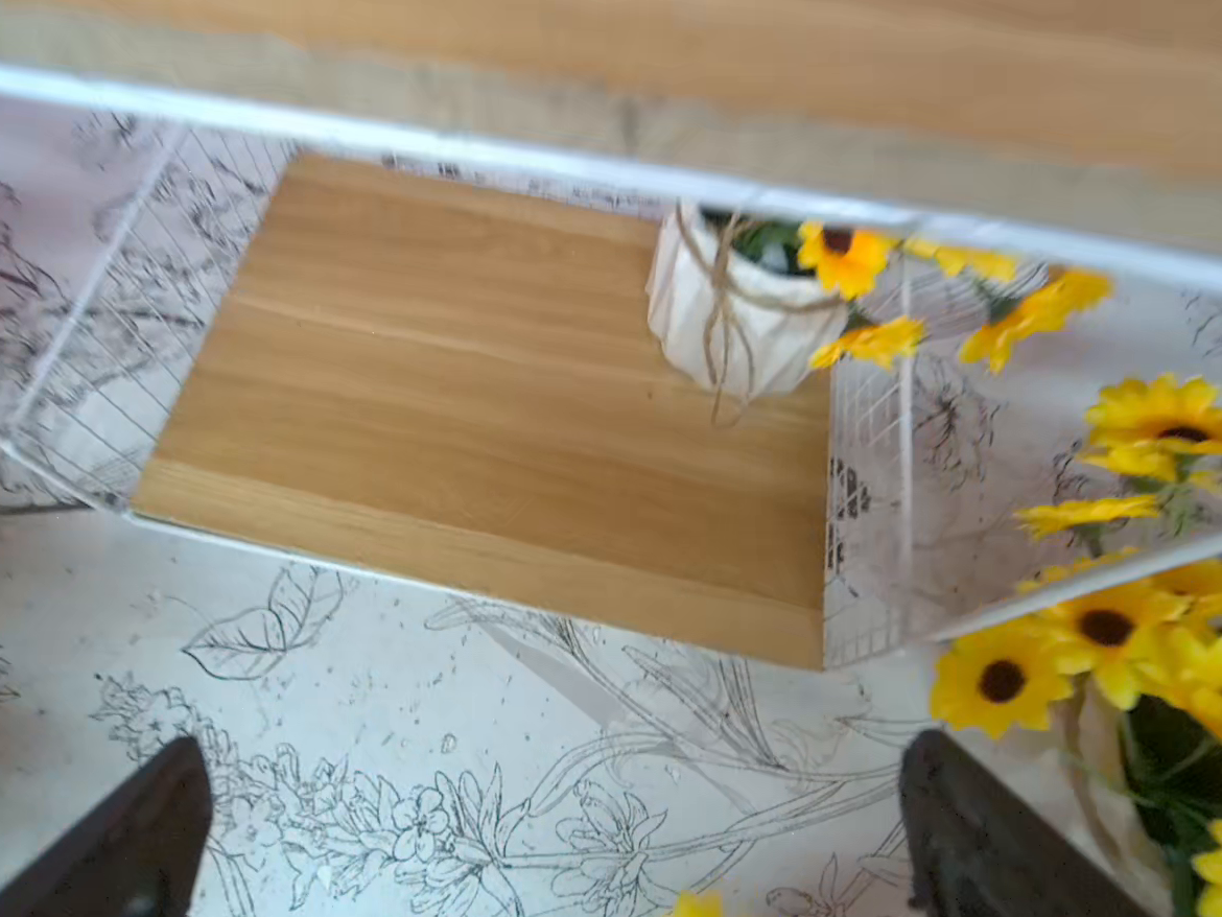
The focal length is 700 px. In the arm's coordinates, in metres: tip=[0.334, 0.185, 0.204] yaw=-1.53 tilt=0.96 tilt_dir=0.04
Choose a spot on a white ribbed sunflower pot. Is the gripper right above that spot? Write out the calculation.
White ribbed sunflower pot: pixel (743, 329)
Where the gripper would land: (557, 784)
Offset right in the image ≈ 0.072 m
Offset up in the image ≈ 0.149 m
Image right, in the arm's axes = (cos(yaw), sin(yaw)) = (cos(-1.53), sin(-1.53)) = (0.041, -0.999)
Image up, in the arm's axes = (-sin(yaw), cos(yaw)) = (0.999, 0.041)
Move = offset right × image right + offset up × image up = 0.072 × (0.041, -0.999) + 0.149 × (0.999, 0.041) = (0.152, -0.066) m
Target = tip + move = (0.334, 0.185) + (0.152, -0.066) = (0.486, 0.119) m
Length of the move = √(0.152² + (-0.066)²) = 0.166 m
Lined up (within 0.02 m)? 0.166 ≥ 0.02, so no
